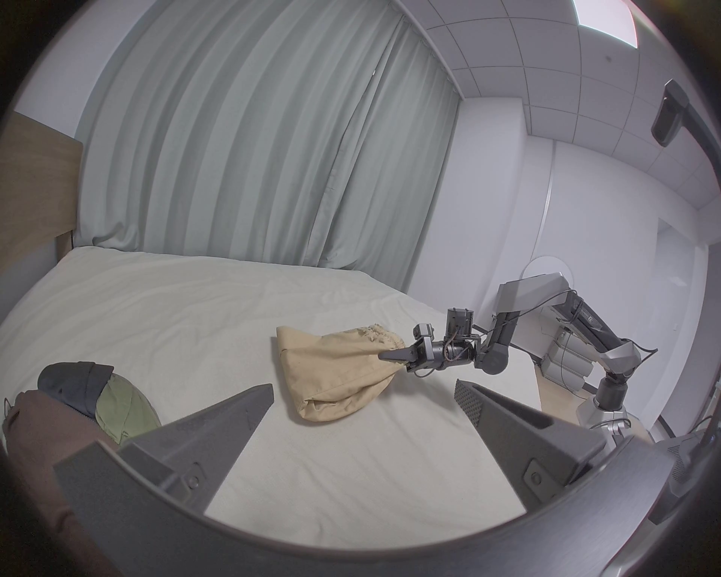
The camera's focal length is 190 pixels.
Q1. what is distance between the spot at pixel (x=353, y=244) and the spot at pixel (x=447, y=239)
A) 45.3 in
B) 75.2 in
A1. A)

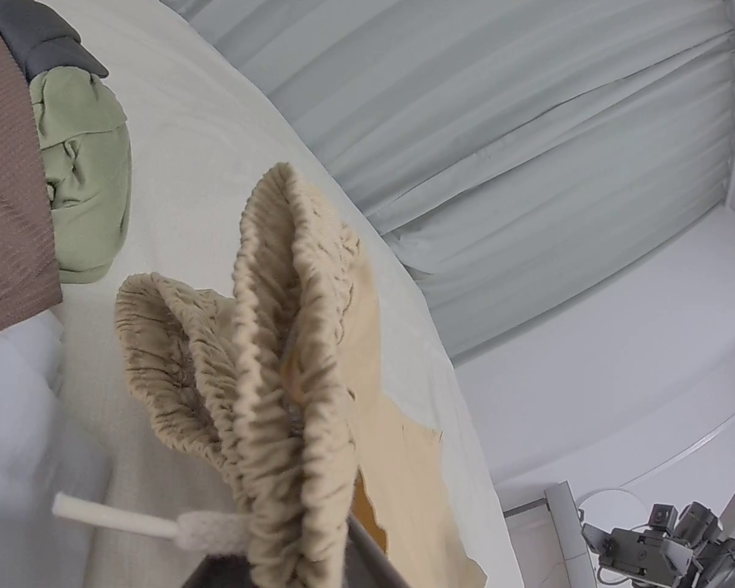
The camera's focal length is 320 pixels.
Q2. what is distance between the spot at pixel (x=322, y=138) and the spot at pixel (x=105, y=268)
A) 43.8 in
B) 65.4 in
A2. A)

